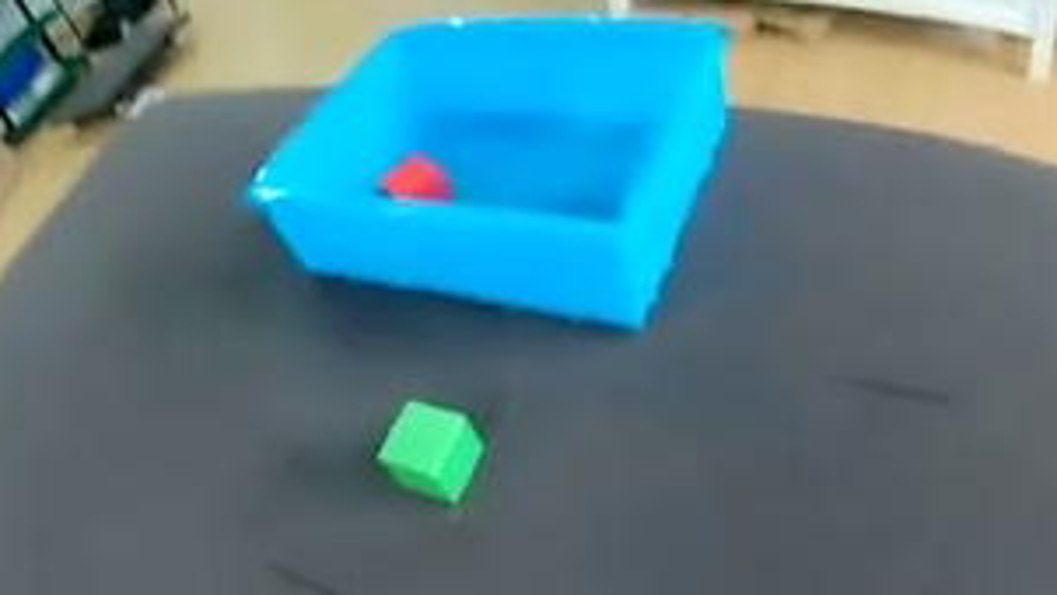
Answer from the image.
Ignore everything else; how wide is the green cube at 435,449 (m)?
My estimate is 0.041 m.

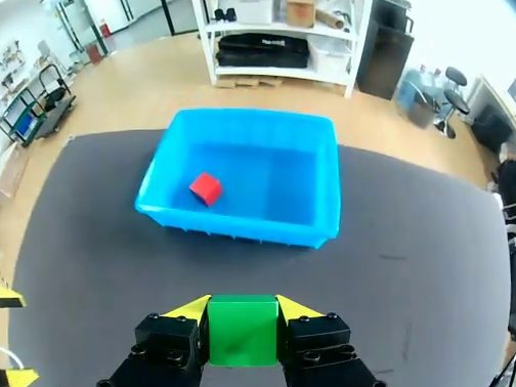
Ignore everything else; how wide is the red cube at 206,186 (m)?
My estimate is 0.039 m.

